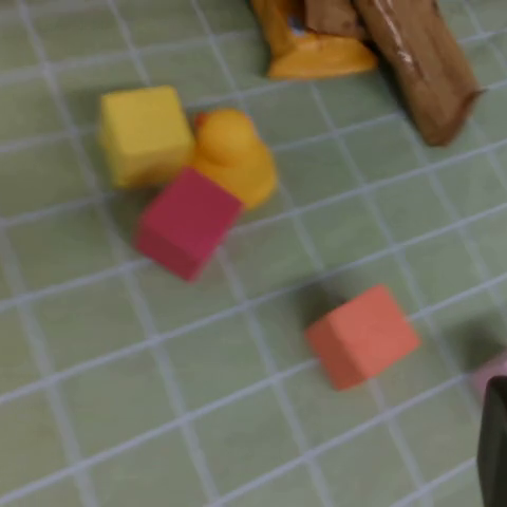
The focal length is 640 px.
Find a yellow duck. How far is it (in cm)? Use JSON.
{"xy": [231, 155], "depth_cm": 32.4}
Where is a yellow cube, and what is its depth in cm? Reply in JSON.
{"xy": [147, 142], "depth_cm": 30.9}
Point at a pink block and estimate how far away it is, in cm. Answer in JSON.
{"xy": [185, 224], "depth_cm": 29.7}
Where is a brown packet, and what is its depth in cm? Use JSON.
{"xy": [410, 32], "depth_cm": 40.5}
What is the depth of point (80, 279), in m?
0.309
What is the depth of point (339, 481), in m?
0.314
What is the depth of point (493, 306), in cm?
38.3
